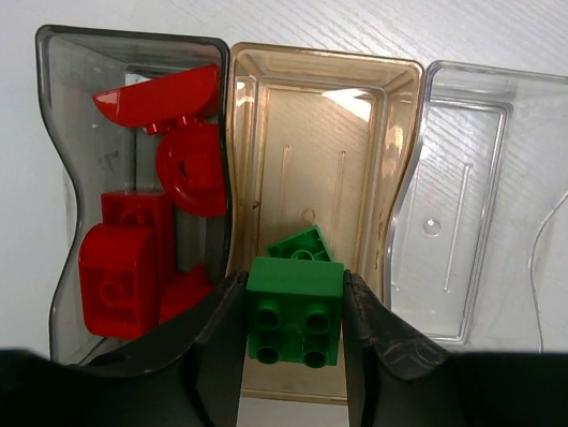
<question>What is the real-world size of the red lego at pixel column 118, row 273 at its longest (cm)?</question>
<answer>6 centimeters</answer>
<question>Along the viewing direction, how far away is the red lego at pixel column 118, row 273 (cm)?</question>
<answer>21 centimeters</answer>
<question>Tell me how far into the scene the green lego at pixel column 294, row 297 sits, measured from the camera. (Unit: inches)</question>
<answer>5 inches</answer>
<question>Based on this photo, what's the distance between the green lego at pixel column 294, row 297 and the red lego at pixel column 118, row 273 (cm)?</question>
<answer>12 centimeters</answer>
